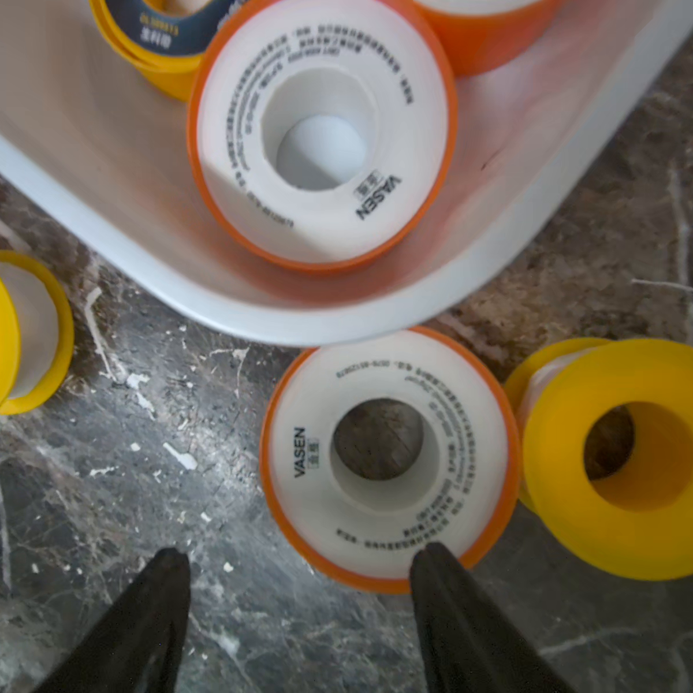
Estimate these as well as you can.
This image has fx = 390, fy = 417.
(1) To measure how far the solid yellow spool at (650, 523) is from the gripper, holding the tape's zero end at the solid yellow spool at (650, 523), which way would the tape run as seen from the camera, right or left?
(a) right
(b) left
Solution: (b)
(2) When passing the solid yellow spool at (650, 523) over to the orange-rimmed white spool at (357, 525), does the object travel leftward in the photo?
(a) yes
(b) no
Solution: (a)
